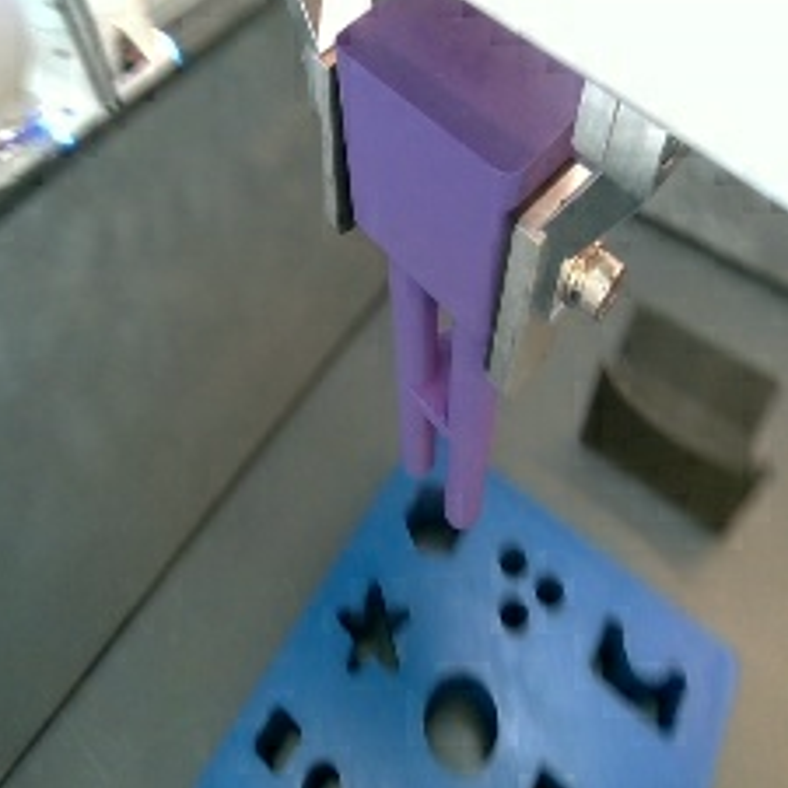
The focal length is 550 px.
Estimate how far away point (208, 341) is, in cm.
43.2
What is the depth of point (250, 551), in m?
0.42
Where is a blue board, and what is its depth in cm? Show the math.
Pixel: (502, 674)
Opposite edges: (285, 651), (726, 651)
Span in pixels = 726 - 285 = 441 px
True span ≈ 26.5 cm
Depth = focal length · true span / span in pixels = 550 · 26.5 / 441 = 33.0 cm
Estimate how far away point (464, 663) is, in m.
0.33
